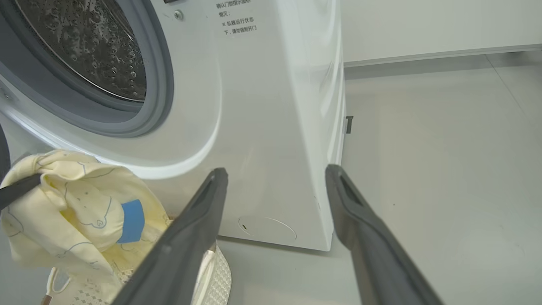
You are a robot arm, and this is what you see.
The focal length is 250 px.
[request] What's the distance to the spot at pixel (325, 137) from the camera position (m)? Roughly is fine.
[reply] I'd estimate 0.34m.
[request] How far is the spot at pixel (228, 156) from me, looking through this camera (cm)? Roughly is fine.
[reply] 30cm or so.
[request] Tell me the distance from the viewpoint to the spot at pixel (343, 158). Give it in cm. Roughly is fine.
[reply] Approximately 58cm.
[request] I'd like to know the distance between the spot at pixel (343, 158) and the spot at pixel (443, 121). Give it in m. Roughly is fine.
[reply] Close to 0.26m.
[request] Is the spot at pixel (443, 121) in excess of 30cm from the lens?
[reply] yes
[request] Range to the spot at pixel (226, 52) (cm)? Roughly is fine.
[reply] Around 20cm.
